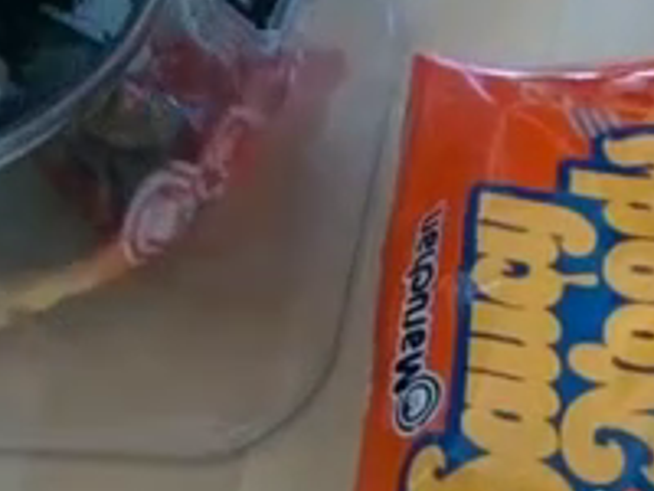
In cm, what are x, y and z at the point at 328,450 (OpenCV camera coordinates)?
(0.1, 4.3, 22.6)

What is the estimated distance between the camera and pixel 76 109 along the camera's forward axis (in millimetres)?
211

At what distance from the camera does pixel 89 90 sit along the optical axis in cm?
21.0

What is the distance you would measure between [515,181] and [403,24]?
0.105 metres

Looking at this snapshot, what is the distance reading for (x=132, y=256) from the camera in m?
0.233

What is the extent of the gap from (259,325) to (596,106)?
9.2 centimetres

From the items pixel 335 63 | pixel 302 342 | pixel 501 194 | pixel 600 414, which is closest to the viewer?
pixel 600 414

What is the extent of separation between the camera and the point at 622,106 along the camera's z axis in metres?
0.203

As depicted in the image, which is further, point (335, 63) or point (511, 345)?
point (335, 63)

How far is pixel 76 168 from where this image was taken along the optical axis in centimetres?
21.9

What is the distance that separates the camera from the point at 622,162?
0.644ft

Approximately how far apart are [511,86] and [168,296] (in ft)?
0.318

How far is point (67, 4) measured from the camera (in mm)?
222

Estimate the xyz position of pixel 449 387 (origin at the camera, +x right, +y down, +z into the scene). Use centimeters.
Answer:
(2.0, 2.3, 17.5)

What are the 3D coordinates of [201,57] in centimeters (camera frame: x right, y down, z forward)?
(-2.2, -3.5, 21.7)

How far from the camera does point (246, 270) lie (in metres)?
0.260

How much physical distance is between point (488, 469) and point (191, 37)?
10.0 centimetres

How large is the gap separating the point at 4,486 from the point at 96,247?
2.25 inches

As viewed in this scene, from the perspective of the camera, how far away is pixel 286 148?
0.913 feet

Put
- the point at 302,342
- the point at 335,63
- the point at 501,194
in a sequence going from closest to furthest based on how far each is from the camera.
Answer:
the point at 501,194, the point at 302,342, the point at 335,63

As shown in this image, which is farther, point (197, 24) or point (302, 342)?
point (302, 342)

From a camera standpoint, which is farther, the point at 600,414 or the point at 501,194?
the point at 501,194

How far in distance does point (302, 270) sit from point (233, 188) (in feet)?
0.107
